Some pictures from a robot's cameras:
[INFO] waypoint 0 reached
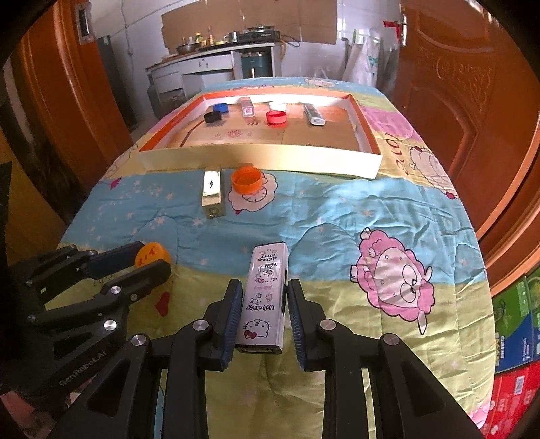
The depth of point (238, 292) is 4 inches.
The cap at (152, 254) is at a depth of 6 inches.
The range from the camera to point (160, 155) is 9 inches.
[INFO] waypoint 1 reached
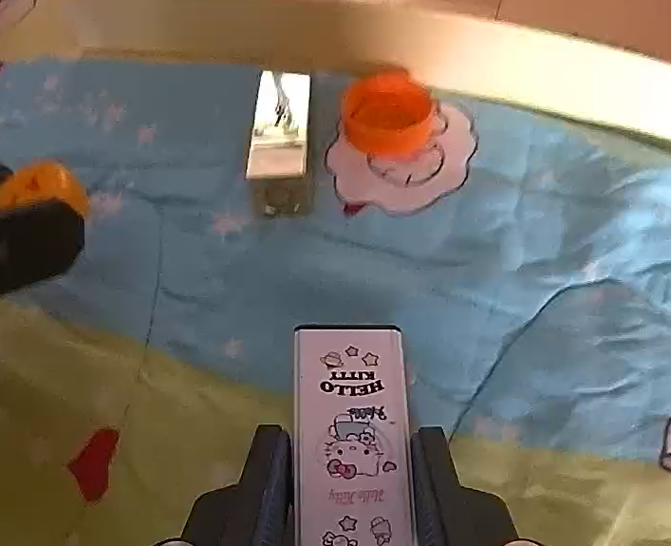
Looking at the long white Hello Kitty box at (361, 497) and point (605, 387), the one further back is point (605, 387).
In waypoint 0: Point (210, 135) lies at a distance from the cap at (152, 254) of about 8 inches.
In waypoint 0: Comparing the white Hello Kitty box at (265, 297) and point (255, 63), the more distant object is point (255, 63).
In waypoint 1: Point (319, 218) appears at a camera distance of 7 inches.
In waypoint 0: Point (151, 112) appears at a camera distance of 83 inches.
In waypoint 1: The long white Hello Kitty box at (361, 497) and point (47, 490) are 3 inches apart.
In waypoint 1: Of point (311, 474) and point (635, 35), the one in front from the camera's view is point (311, 474).
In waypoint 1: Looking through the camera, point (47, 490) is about 5 inches away.
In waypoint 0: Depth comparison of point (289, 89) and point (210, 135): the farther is point (289, 89).
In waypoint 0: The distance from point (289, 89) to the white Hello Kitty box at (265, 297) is 15 inches.
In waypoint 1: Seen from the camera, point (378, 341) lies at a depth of 5 inches.
